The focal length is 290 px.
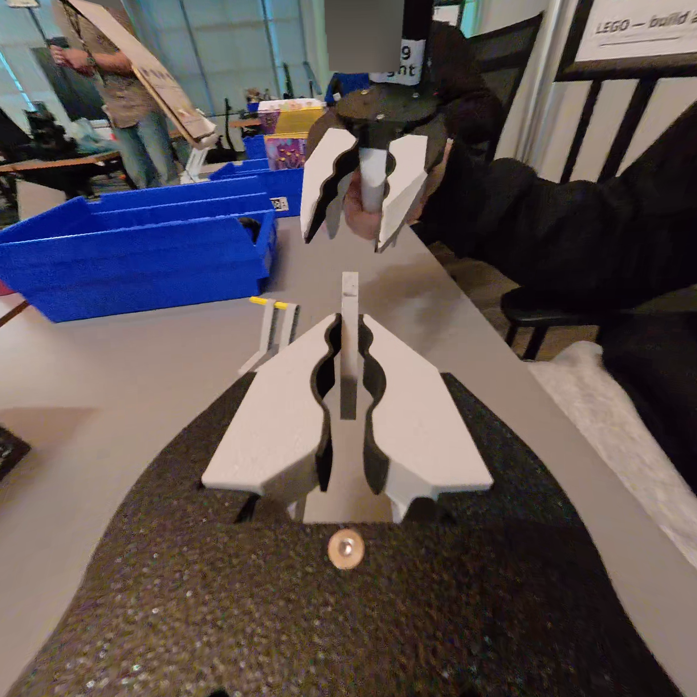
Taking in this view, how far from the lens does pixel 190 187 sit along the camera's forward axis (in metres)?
0.459

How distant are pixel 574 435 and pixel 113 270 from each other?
0.464 m

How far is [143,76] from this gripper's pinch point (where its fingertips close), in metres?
1.133

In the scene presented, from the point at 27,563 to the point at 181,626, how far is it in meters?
0.222

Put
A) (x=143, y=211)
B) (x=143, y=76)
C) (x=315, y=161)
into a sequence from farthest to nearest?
(x=143, y=76) → (x=143, y=211) → (x=315, y=161)

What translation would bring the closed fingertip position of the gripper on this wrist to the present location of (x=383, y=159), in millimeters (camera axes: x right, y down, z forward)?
(28, -135, 79)

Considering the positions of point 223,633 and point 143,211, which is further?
point 143,211

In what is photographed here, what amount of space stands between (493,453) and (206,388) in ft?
0.826

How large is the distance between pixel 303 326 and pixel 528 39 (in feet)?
4.077

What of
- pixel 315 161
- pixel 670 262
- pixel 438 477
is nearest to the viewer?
pixel 438 477

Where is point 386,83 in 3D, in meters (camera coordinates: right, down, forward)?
(0.030, -0.210, 0.232)

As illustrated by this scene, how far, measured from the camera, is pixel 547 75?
2716mm

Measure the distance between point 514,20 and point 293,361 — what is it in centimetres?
442.3

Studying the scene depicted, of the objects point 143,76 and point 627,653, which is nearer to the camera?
point 627,653

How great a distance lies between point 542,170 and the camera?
3.099m

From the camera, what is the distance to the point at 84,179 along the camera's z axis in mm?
2638

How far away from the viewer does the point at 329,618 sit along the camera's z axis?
0.042 metres

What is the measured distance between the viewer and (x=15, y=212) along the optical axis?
4.012 meters

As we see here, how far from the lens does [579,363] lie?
31.8cm

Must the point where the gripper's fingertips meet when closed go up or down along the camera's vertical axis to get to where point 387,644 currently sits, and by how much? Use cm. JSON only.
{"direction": "down", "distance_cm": 5.5}

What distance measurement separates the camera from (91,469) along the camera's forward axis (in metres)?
0.211

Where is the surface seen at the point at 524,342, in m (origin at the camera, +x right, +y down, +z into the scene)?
(0.795, -0.027, 1.324)

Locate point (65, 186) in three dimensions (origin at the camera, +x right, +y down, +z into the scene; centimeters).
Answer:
(-247.5, -141.9, 255.4)

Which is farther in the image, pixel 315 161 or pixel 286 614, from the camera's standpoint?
pixel 315 161

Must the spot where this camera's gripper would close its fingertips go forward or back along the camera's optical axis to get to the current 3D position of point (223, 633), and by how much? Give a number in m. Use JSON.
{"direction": "back", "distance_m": 0.112}

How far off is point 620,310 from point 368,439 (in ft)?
1.397

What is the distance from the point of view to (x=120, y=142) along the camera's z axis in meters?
2.313
